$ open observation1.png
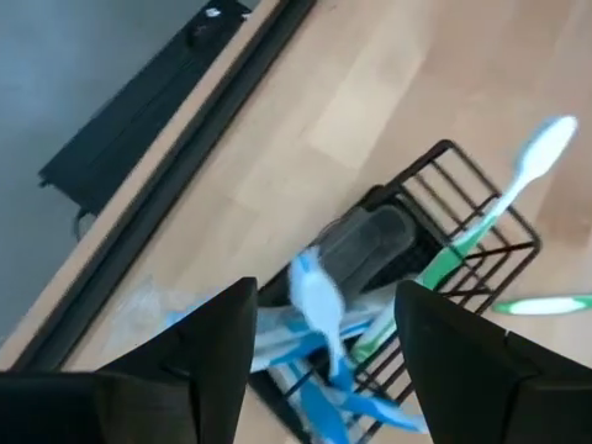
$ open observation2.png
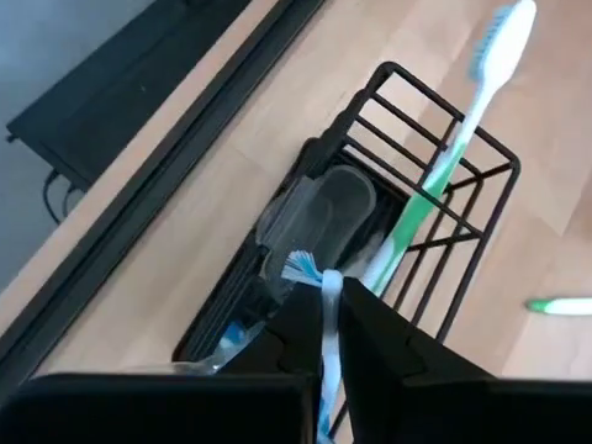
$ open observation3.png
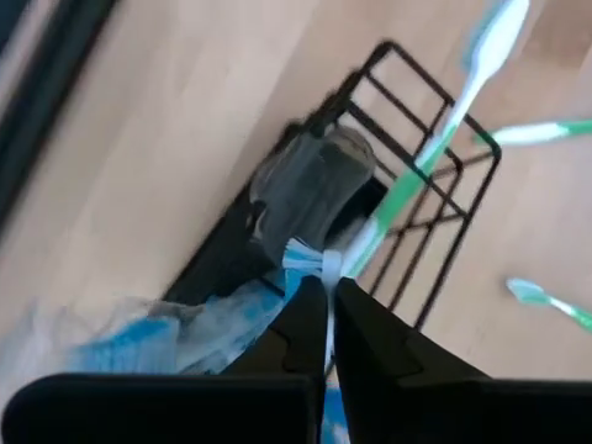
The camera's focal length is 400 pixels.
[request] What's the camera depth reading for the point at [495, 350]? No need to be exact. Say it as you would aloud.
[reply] Three hundred one millimetres.
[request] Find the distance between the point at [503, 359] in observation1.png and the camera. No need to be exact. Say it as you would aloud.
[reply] Sixty-three millimetres.
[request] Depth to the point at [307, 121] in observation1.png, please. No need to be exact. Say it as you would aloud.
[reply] Three hundred five millimetres.
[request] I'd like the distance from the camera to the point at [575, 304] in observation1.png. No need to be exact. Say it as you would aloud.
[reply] Three hundred five millimetres.
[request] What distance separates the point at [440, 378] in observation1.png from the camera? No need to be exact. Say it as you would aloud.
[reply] Eighty millimetres.
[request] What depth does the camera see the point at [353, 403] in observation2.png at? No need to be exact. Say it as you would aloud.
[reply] Eighty millimetres.
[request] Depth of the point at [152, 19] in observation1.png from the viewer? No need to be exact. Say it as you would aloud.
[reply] One thousand two hundred thirty millimetres.
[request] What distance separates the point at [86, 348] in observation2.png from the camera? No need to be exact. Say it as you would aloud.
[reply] Two hundred five millimetres.
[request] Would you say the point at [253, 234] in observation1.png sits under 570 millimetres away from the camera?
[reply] Yes.
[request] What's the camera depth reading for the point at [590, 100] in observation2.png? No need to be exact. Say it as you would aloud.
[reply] Three hundred twenty-three millimetres.
